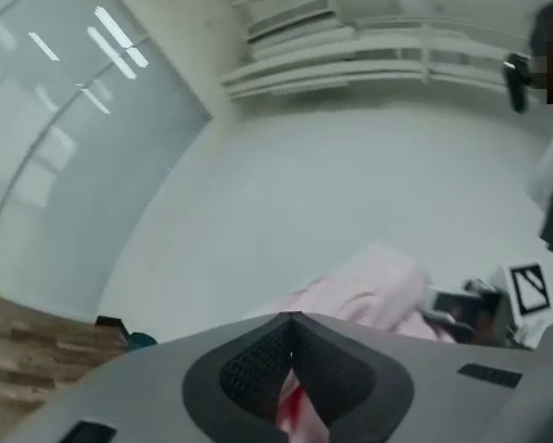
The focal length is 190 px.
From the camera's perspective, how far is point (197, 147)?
1.908 meters

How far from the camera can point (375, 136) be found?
1220mm

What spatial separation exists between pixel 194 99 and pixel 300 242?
73.81 inches

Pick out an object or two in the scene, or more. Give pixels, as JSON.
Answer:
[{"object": "cloth", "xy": [371, 286]}]

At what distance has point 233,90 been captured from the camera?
6.368 feet

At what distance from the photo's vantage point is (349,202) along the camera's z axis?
1.065 m

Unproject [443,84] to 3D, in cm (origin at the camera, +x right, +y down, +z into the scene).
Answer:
(156.4, -131.5, 117.3)

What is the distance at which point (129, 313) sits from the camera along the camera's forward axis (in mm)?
1362

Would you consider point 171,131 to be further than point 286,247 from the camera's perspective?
Yes

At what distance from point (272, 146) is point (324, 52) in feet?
3.016

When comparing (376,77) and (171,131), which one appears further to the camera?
(171,131)

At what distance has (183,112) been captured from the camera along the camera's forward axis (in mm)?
1697

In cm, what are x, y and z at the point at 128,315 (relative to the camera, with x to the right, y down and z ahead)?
(-131.8, 82.7, 135.6)

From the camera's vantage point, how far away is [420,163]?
0.963 metres

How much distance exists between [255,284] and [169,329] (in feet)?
2.452

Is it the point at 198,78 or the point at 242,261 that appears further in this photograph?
the point at 198,78

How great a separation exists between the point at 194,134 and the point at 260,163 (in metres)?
0.895

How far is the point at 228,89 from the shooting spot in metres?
1.951
